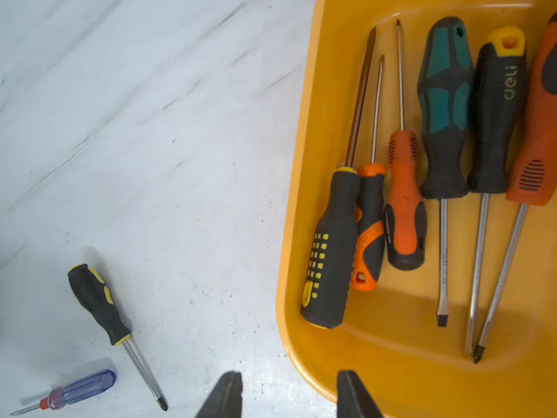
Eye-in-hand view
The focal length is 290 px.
Which of the black-and-yellow screwdriver at pixel (329, 270) or the teal screwdriver at pixel (445, 75) would a right-to-left scan of the image pass over second?
the black-and-yellow screwdriver

Would a right-to-left scan of this photo reach the teal screwdriver at pixel (445, 75) before the black-and-yellow screwdriver at pixel (329, 270)?
yes

Is more or less of the yellow-orange plastic storage box at pixel (553, 400) found on the photo's right half than on its left half?
more

